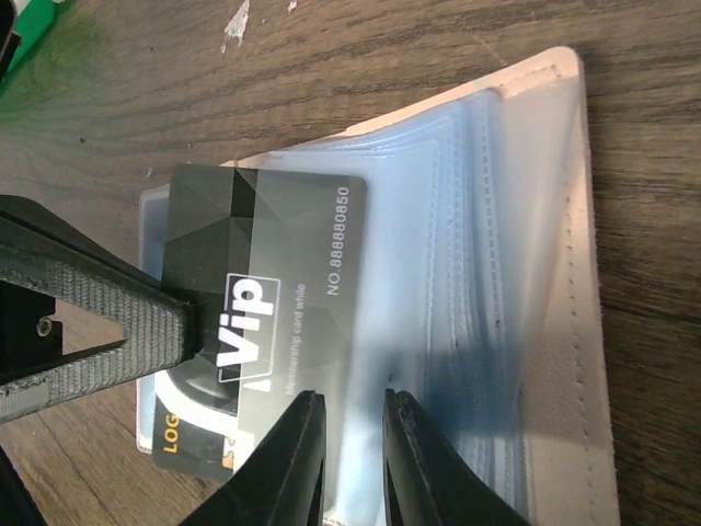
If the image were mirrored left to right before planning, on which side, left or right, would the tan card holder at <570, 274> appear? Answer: left
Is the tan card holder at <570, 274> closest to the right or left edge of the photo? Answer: right
